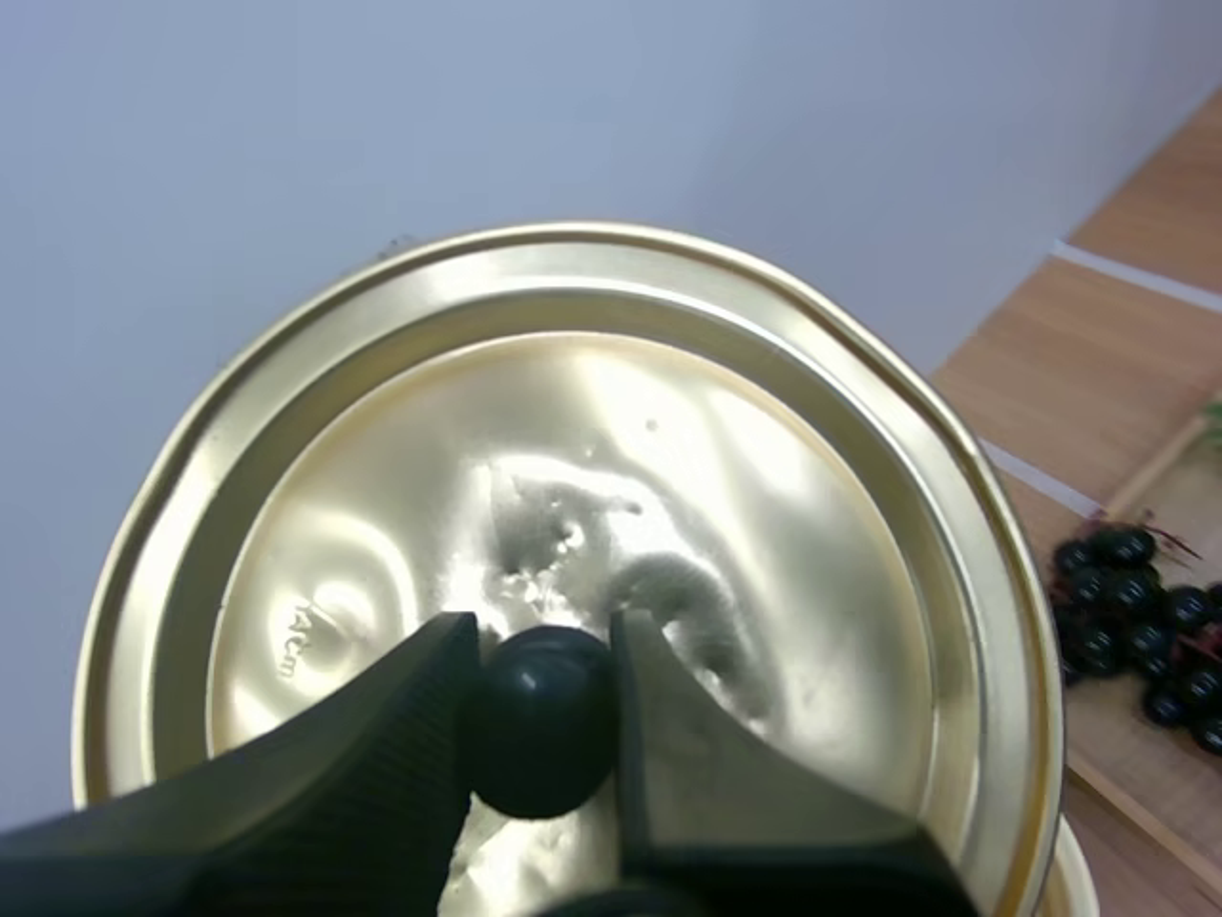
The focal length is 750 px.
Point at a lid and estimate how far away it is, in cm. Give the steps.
Position in the image: (566, 421)
Edges: (142, 489), (1040, 597)
Apparent size = sqrt((1040 - 142)^2 + (597 - 489)^2) = 904 px
Real size ≈ 16.5 cm
Distance = focal length * real size / apparent size = 750 * 16.5 / 904 = 13.7 cm
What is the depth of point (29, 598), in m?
0.25
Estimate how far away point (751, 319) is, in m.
0.14
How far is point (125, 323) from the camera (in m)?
0.22
